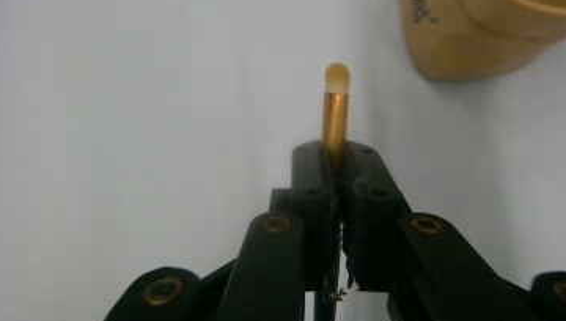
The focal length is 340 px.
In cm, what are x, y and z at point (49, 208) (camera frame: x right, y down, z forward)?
(-12.1, 2.5, 18.2)

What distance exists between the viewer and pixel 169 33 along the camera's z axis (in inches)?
7.54

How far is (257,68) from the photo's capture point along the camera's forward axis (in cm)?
18.8

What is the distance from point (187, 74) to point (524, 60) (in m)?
0.166

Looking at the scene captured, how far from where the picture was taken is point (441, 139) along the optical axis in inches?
7.15

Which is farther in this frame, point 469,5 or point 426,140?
point 426,140

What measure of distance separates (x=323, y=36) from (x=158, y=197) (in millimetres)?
125

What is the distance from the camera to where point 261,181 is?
0.594 feet

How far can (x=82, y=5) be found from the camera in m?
0.194

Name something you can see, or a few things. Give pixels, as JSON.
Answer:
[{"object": "pencil", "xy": [335, 109]}]

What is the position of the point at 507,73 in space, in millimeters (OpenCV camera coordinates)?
(116, -45, 171)

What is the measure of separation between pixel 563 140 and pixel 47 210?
279 mm

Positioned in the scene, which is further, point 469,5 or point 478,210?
point 478,210

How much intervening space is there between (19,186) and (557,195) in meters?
0.285

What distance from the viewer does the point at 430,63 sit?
16.7 centimetres

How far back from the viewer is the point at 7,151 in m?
0.185

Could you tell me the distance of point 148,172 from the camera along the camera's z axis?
183 millimetres
